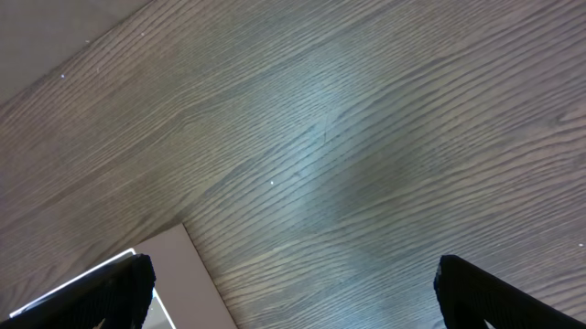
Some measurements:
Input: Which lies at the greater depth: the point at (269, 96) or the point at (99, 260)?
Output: the point at (99, 260)
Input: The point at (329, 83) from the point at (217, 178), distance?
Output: approx. 191 mm
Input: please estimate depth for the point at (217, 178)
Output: approx. 399 mm
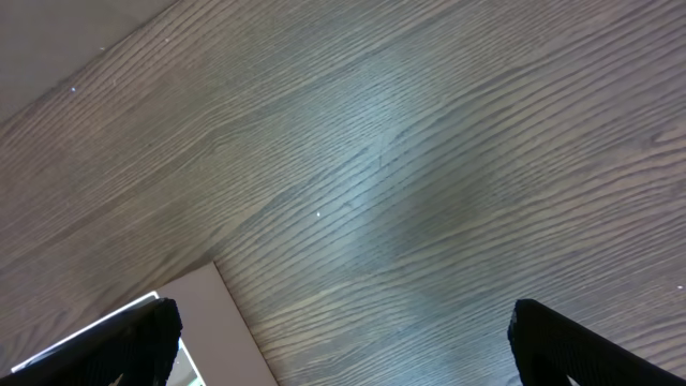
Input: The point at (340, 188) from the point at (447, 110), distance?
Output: approx. 137 mm
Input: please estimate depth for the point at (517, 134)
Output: approx. 345 mm
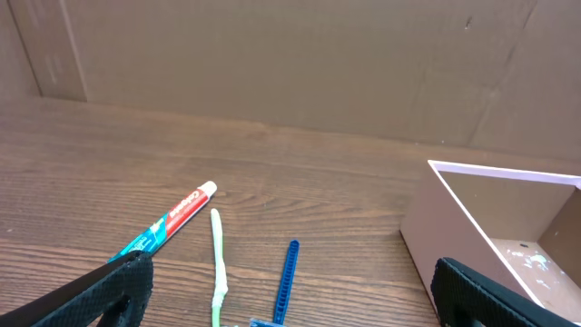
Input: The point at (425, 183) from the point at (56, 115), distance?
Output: approx. 638 mm
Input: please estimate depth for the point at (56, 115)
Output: approx. 547 mm
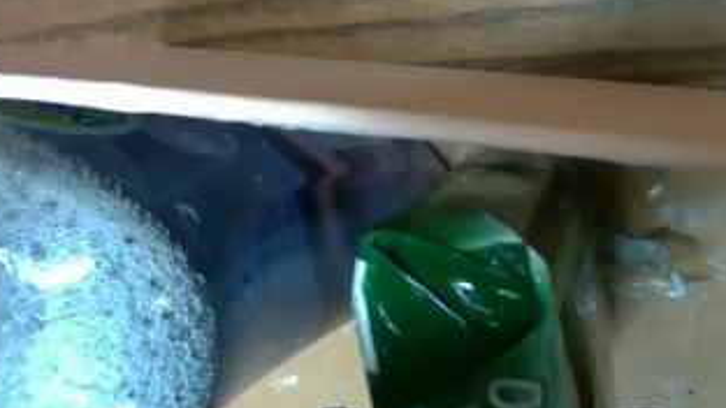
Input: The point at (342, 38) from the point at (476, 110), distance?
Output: approx. 114 mm
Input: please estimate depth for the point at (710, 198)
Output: approx. 152 mm
